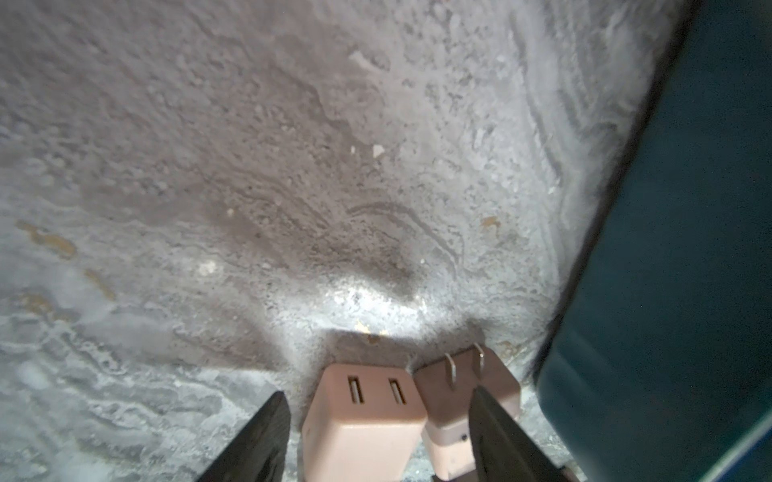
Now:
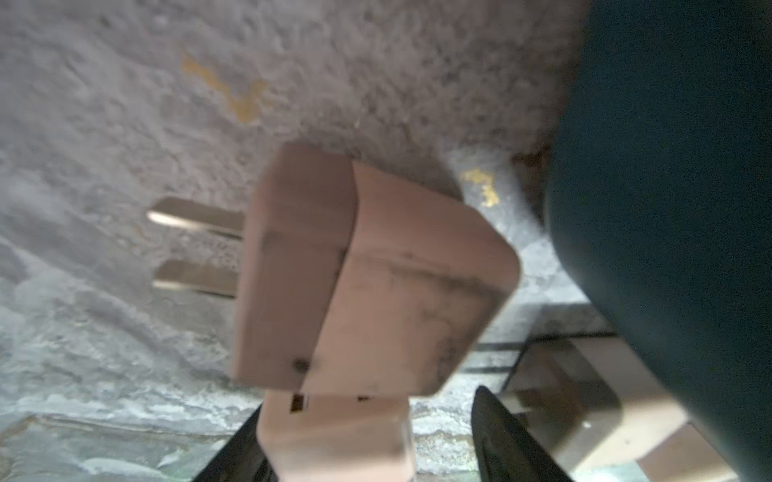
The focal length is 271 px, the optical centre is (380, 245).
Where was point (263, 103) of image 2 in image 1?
[382, 336]
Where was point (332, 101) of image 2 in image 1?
[410, 335]
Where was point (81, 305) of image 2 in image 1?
[236, 426]
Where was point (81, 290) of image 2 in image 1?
[243, 418]
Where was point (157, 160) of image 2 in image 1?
[325, 357]
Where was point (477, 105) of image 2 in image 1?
[466, 335]
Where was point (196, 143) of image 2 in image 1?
[346, 350]
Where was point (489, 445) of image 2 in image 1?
on the gripper
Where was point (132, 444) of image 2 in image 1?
out of view
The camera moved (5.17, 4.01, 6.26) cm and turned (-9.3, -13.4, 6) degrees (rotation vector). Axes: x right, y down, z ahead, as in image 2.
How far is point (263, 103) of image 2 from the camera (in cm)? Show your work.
In image 1: (382, 336)
Lens distortion: small, but non-square pixels can throw off triangulation
Estimated depth ≈ 5.0 cm
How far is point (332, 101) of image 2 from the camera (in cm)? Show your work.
In image 1: (410, 335)
Lens distortion: small, but non-square pixels can throw off triangulation
Estimated depth ≈ 5.1 cm
